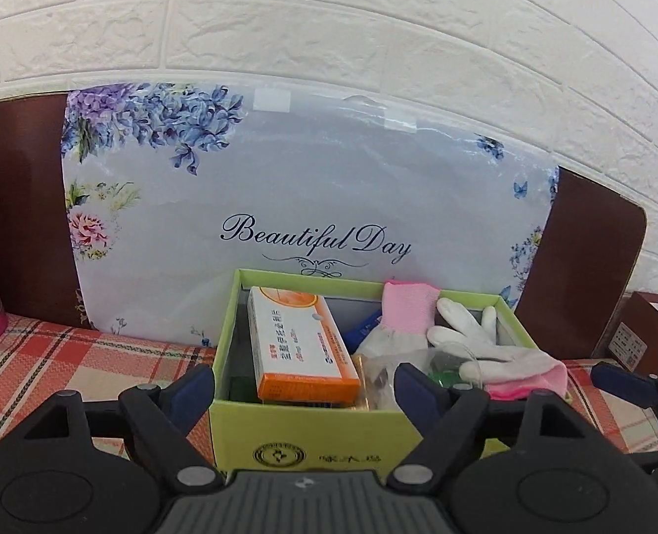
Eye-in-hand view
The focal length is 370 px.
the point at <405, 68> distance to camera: 29.0 centimeters
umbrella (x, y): not visible
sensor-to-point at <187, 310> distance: 34.9 centimeters
